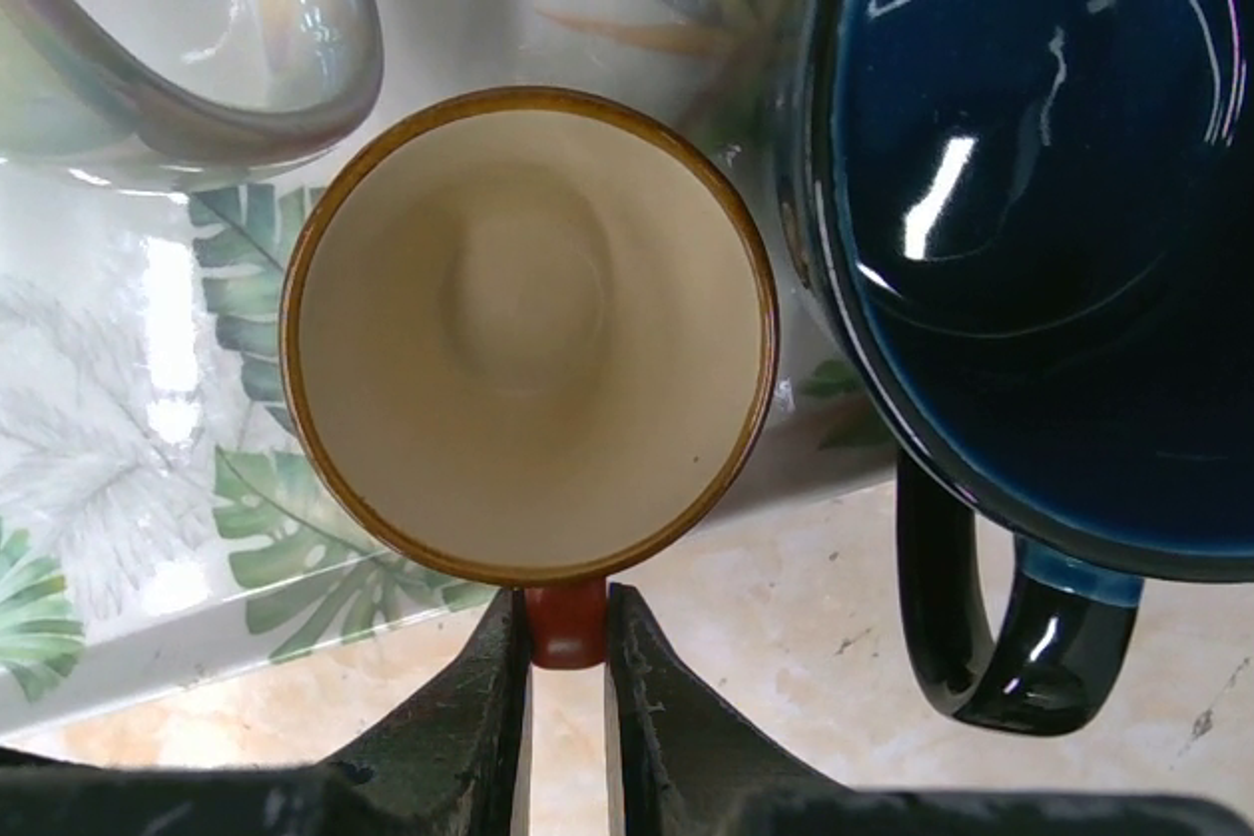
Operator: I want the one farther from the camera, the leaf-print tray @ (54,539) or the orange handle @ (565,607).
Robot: leaf-print tray
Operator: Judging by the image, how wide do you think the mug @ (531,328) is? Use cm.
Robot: 6.5
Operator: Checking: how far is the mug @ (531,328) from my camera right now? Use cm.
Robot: 12.9
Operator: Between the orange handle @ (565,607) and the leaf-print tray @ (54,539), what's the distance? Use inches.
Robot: 5.4
